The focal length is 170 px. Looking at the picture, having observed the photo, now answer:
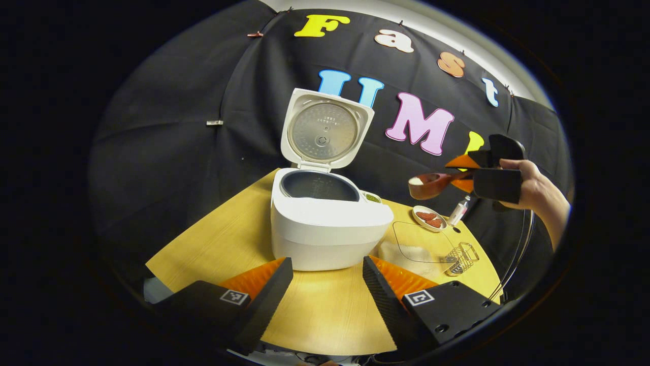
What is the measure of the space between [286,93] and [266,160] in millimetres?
419

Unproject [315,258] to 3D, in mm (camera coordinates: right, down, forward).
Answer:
(-19, 146, 265)

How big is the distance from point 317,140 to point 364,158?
39.7cm

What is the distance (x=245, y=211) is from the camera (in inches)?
17.56

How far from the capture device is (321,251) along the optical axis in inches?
10.03

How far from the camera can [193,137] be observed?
54.9 centimetres

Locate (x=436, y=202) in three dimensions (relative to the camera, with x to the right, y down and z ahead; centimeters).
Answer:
(62.0, 9.5, 75.8)

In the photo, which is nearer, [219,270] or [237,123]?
[219,270]

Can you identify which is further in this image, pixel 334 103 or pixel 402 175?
pixel 402 175

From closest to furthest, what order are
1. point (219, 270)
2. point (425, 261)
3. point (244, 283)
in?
point (244, 283), point (219, 270), point (425, 261)

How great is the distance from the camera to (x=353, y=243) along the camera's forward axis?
0.26 metres

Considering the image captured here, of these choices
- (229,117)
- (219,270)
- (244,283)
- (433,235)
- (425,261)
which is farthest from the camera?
(229,117)

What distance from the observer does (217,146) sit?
0.71 m

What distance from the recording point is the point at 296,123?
397 millimetres

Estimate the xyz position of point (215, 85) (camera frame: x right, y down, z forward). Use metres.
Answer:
(-0.549, -0.572, 0.498)

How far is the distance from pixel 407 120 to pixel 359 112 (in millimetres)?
438

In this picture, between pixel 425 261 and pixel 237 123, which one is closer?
pixel 425 261

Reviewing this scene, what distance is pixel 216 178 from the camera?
0.78 meters

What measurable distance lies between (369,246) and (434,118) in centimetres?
79.3

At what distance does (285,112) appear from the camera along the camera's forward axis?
71.0 cm

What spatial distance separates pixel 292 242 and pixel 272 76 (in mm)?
864

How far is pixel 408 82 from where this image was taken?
581mm

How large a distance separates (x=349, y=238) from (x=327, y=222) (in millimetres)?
54
